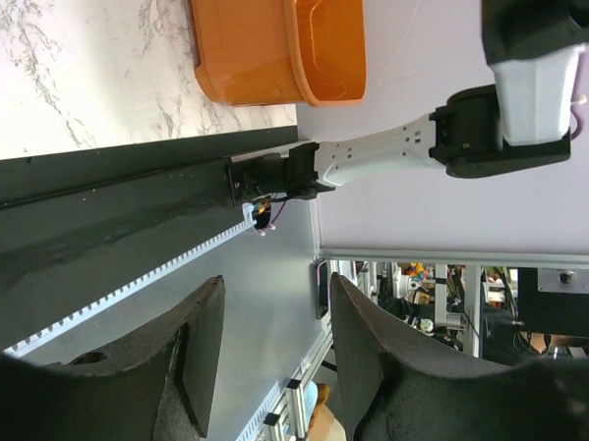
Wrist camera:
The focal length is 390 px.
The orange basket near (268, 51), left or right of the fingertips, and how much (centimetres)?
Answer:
Left 1.1 cm.
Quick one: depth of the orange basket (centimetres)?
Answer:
47.6 cm.
